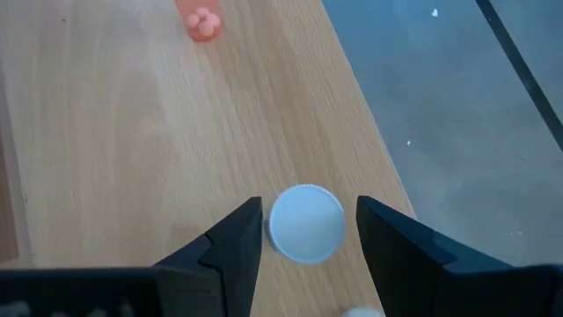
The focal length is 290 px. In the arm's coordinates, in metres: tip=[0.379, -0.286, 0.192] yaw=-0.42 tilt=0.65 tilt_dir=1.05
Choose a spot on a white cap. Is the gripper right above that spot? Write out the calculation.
White cap: at (305, 224)
Spot straight below the gripper: (315, 207)
Error right in the picture ≈ -0.004 m
Error up in the picture ≈ -0.007 m
Picture right, in the arm's axes = (cos(yaw), sin(yaw)) = (cos(-0.42), sin(-0.42)) = (0.913, -0.408)
Picture up, in the arm's axes = (-sin(yaw), cos(yaw)) = (0.408, 0.913)
Move = error right × picture right + error up × picture up = -0.004 × (0.913, -0.408) + (-0.007) × (0.408, 0.913) = (-0.007, -0.005) m
New position = tip + move = (0.379, -0.286) + (-0.007, -0.005) = (0.372, -0.291) m
Length of the move = √((-0.007)² + (-0.005)²) = 0.009 m
Lined up (within 0.02 m)? 0.009 < 0.02, so yes
